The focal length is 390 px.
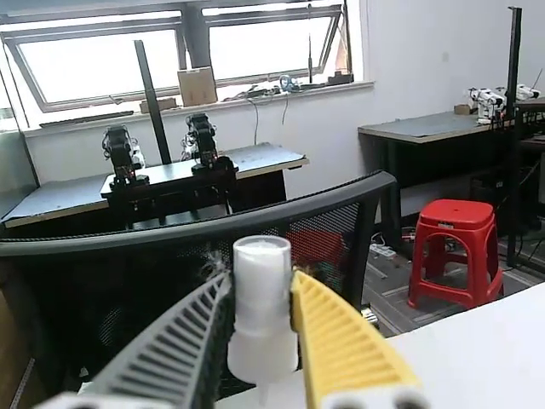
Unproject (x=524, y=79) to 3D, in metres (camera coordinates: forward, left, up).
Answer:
(2.587, -1.735, 0.807)

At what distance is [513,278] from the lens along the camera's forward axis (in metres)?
1.887

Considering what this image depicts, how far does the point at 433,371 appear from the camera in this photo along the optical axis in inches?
16.13

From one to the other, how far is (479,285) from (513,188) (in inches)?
34.87

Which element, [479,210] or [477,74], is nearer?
[479,210]

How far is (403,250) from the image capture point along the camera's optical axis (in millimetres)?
2227

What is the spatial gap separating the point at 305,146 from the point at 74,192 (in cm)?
133.3

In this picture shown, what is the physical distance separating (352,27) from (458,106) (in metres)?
0.944

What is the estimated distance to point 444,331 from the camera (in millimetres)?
461

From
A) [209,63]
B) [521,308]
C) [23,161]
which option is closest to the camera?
[521,308]

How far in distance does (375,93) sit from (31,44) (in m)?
1.899

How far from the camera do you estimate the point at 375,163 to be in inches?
102.37

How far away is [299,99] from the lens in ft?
7.450

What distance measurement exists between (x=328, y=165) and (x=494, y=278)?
44.21 inches

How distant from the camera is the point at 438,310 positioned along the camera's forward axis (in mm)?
1727

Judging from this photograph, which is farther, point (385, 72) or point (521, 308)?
point (385, 72)

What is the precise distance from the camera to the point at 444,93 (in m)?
2.561

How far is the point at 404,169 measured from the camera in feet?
8.012

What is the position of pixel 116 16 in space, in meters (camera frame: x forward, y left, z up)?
(1.921, 0.732, 0.908)

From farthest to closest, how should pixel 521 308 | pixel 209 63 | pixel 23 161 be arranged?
pixel 209 63 → pixel 23 161 → pixel 521 308

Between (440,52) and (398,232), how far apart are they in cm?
116.9

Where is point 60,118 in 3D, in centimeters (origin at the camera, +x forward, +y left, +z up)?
(201.1, 105.6, 42.2)
